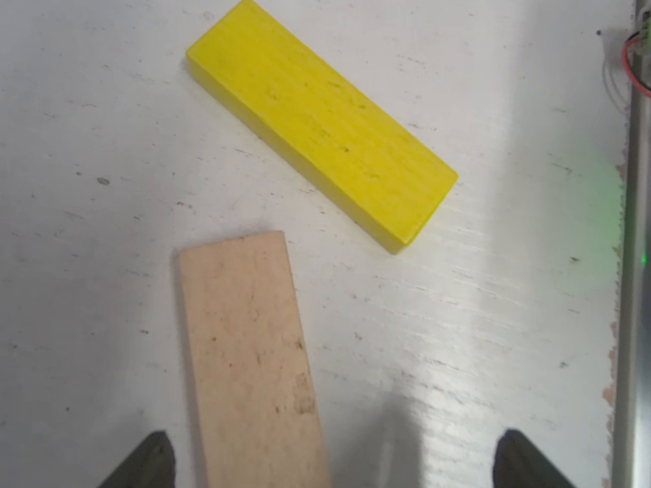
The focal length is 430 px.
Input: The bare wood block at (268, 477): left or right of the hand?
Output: left
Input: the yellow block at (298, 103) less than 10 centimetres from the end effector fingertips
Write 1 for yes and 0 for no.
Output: 1
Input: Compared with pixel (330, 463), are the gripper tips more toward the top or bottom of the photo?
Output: top
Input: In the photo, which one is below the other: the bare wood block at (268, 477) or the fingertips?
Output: the bare wood block at (268, 477)
